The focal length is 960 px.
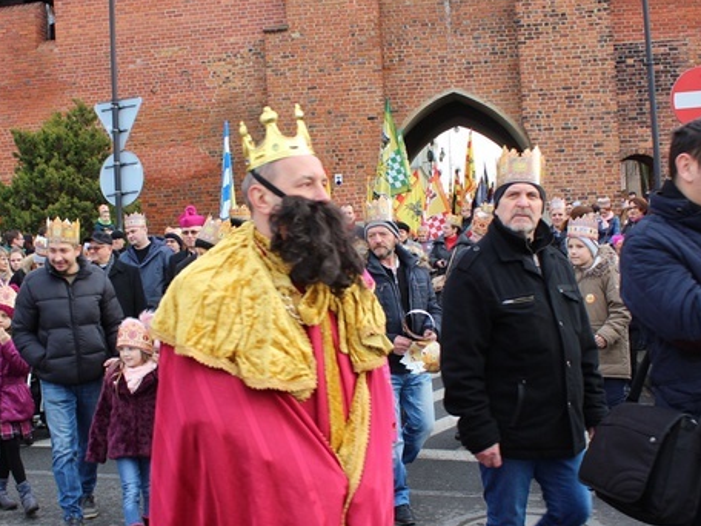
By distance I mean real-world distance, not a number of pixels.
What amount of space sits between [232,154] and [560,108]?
6.90 meters

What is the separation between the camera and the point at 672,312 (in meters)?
2.89

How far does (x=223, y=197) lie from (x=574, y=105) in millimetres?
7511

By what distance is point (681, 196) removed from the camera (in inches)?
122

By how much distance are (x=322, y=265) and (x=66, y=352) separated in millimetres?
3593

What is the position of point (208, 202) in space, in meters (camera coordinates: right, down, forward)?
(-3.05, -1.30, 20.47)

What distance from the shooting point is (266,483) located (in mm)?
2642

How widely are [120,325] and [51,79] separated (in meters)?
16.7

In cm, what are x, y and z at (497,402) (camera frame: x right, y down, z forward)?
(59, 56, 388)

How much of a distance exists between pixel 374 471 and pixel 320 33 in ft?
57.3

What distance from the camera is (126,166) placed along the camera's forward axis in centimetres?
1247

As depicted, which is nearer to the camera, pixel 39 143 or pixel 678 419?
pixel 678 419

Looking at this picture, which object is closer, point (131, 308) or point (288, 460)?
point (288, 460)

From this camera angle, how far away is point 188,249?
31.8 feet

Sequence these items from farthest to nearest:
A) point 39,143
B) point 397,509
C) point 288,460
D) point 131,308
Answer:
point 39,143 → point 131,308 → point 397,509 → point 288,460

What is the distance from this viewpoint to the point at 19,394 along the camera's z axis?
263 inches

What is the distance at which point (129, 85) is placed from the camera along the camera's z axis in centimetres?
2060

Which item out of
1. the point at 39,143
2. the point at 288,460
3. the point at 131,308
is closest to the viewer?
the point at 288,460

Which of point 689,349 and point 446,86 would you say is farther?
point 446,86

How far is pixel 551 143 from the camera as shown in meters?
19.1

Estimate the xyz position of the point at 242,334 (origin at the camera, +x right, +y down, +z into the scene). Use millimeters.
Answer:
(-312, 206, 2746)

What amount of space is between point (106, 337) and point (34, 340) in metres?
0.46

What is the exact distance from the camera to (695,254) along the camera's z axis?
2992 millimetres
